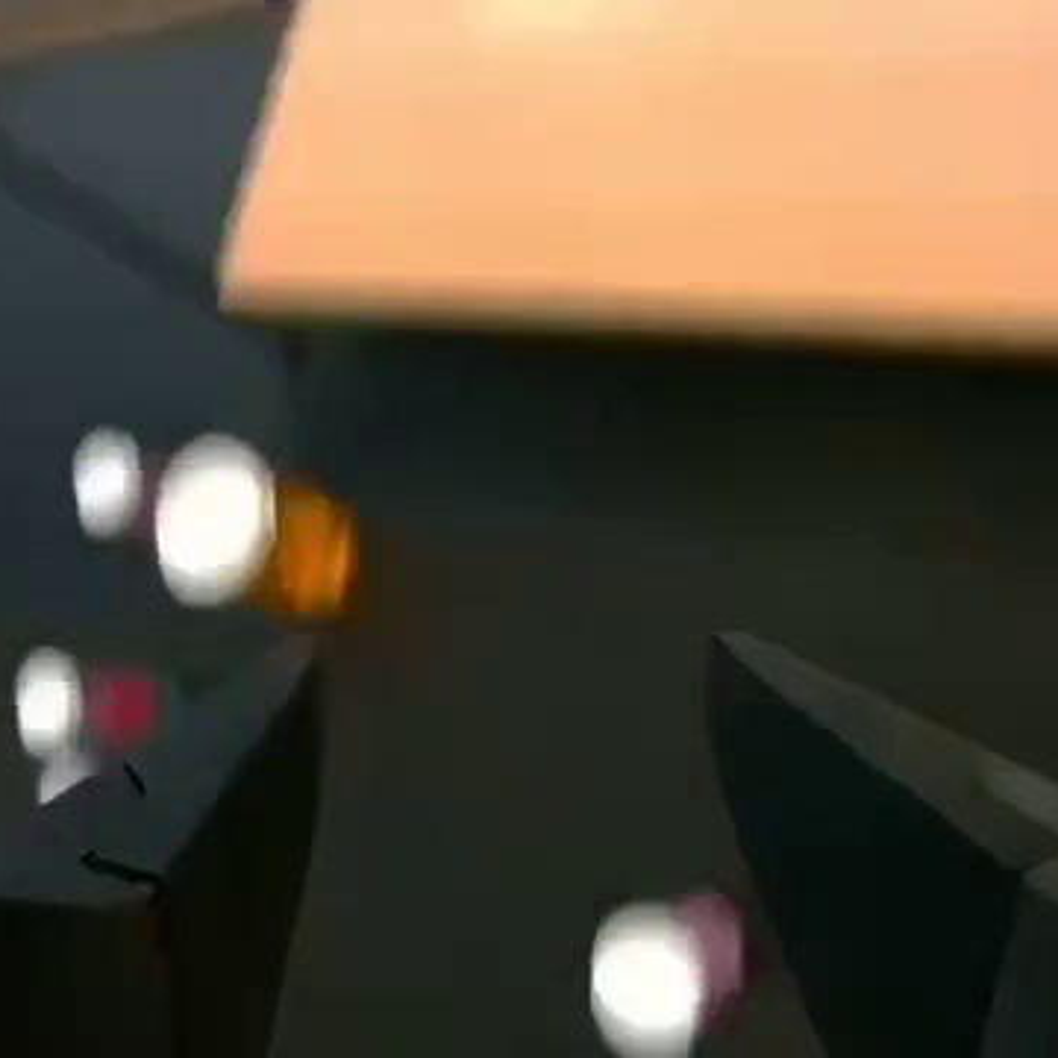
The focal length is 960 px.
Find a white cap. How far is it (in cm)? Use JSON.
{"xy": [213, 524], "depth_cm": 24.6}
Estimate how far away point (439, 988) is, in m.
0.290
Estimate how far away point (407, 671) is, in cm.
31.9
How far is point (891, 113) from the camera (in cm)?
25.1
